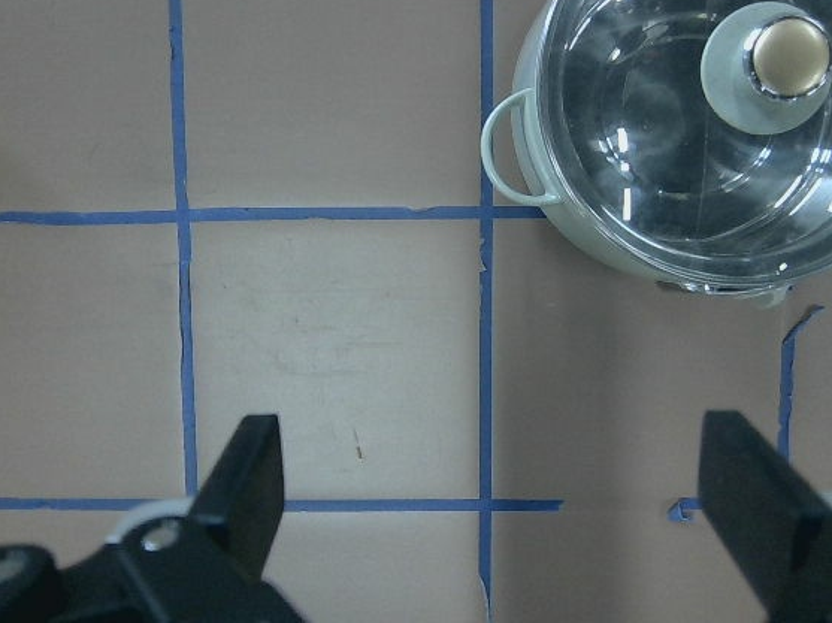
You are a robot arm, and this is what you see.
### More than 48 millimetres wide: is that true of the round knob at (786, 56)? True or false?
False

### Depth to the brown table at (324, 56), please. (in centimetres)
Around 54.0 centimetres

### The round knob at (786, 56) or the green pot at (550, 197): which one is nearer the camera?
The round knob

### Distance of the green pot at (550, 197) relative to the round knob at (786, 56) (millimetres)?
Around 145 millimetres

